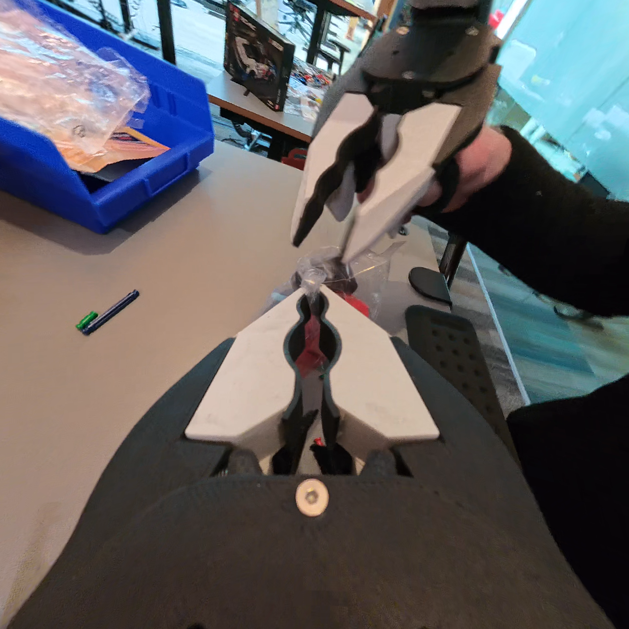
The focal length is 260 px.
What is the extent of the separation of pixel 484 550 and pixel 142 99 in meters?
0.44

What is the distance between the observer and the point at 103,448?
186mm

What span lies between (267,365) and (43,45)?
1.299 feet

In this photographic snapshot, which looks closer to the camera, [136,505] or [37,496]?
[136,505]

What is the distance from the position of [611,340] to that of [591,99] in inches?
79.77

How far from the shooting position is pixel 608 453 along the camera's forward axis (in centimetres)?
22.1

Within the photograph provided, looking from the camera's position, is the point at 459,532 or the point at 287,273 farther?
the point at 287,273

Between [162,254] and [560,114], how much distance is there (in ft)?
10.31

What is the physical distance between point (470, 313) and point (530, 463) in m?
2.02

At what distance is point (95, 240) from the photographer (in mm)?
273

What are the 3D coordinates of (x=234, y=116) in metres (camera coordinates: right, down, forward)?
(-0.430, -1.066, 1.418)

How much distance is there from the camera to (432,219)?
0.909 feet

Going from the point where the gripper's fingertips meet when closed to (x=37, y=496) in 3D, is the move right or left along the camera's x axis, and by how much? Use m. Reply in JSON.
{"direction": "left", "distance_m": 0.172}

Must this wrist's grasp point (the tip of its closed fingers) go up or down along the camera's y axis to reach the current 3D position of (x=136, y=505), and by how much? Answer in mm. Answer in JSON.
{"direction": "down", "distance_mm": 53}

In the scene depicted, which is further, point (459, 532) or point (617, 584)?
point (617, 584)

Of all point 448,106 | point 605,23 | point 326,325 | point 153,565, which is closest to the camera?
point 153,565

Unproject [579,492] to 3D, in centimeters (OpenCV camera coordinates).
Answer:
(22.8, 15.3, 22.8)

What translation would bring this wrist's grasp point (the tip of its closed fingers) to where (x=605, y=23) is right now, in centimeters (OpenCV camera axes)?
(205.6, -204.3, 171.2)

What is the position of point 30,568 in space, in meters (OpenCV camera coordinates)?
(-0.159, 0.142, 0.148)

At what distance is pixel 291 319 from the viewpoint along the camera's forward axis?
0.343ft

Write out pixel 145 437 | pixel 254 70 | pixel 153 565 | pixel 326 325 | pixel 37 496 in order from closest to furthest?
pixel 153 565, pixel 145 437, pixel 326 325, pixel 37 496, pixel 254 70

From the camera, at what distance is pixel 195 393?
0.07 meters

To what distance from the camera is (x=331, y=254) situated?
0.516 feet

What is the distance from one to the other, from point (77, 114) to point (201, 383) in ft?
1.00

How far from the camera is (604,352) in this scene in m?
2.31

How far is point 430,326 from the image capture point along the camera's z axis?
0.33 metres

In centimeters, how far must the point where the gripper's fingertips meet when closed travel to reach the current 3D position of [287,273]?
18.7
